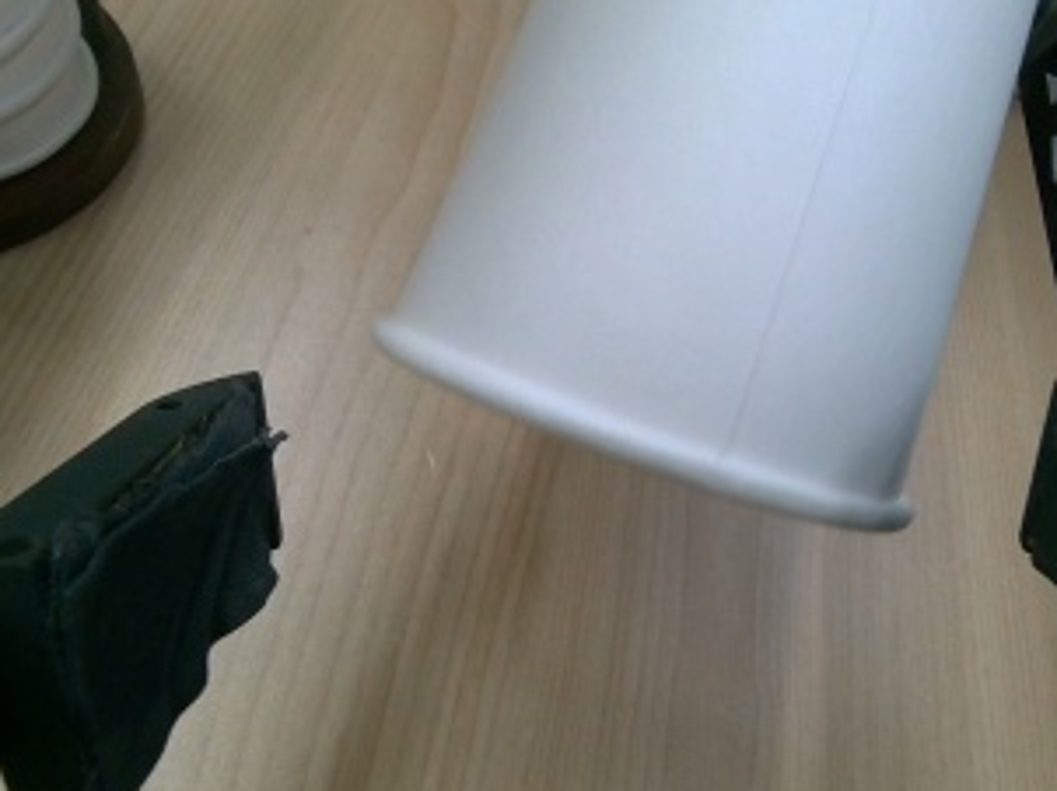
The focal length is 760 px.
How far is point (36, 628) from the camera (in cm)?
5.4
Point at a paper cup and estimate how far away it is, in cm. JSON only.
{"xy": [680, 292], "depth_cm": 7.9}
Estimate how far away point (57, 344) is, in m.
0.182
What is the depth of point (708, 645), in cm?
18.8
